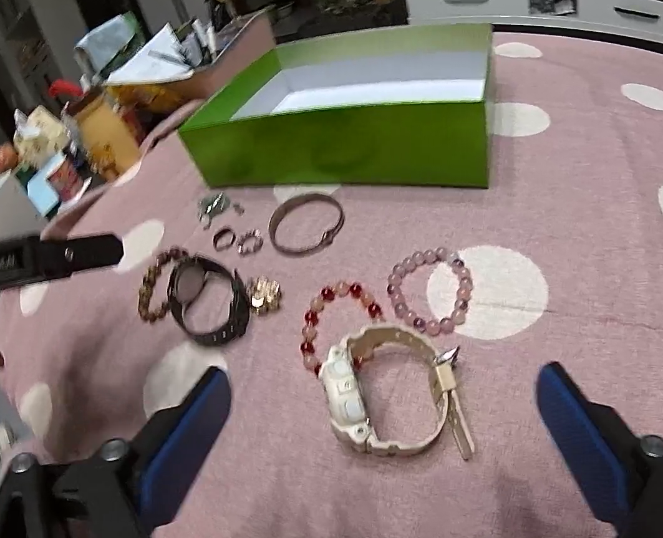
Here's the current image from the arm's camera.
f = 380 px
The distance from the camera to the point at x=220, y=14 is 56.7cm.
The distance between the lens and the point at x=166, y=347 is 26.3cm.
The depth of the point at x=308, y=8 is 312.2cm.
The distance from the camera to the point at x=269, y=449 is 19.3cm.
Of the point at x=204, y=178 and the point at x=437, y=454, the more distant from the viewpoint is the point at x=204, y=178.
